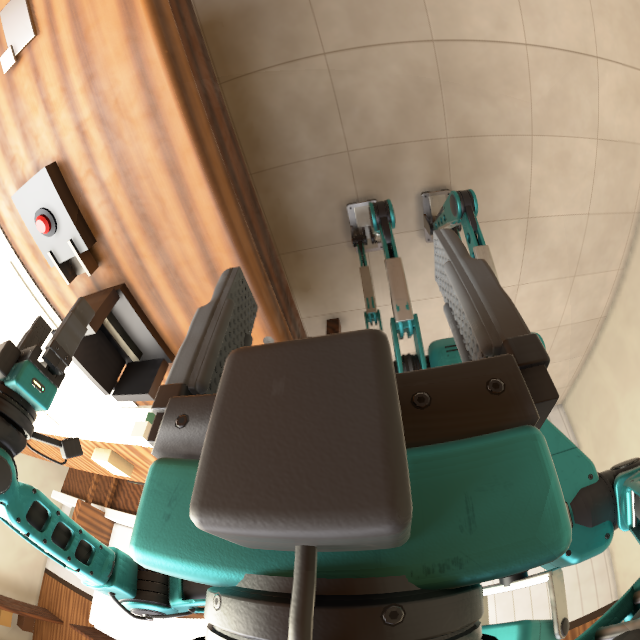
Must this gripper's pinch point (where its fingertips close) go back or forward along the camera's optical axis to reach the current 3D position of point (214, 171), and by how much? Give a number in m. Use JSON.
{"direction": "forward", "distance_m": 0.160}

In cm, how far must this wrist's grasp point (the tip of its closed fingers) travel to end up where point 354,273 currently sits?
117.4

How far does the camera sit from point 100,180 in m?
0.298

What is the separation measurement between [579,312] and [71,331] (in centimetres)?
206.4

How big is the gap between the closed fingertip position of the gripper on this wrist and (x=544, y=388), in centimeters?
10.9

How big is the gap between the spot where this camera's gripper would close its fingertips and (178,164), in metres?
0.258

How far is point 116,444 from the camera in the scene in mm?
830

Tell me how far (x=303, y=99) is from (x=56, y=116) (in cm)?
81.9

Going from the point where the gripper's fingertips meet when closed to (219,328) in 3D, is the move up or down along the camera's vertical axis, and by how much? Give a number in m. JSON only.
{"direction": "down", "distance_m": 0.028}

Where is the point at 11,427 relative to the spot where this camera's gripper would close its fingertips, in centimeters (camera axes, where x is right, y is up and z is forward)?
(-30.1, -12.6, 3.2)

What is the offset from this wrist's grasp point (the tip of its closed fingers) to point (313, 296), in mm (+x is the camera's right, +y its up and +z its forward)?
(-38, 78, 1243)

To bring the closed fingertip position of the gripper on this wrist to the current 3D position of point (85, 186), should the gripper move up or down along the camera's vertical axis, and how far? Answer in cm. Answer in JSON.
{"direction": "up", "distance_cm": 14.3}

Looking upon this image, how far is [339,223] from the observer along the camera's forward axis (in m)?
1.160

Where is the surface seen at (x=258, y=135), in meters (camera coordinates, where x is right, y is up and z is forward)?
(-0.207, 0.622, 0.939)

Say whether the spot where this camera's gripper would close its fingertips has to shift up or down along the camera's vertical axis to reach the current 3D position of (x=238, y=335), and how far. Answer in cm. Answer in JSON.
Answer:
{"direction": "down", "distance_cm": 3.2}

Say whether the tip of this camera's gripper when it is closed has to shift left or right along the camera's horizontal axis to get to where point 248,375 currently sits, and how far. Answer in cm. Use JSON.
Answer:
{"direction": "left", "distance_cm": 2.2}

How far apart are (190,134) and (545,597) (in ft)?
8.416

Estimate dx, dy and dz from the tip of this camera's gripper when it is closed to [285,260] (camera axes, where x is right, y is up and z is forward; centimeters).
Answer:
(-15.0, 21.7, 112.2)

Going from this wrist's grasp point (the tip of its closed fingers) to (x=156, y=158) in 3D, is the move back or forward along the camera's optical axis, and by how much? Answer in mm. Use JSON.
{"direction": "forward", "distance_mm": 132}

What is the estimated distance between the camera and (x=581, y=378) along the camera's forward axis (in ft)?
5.658
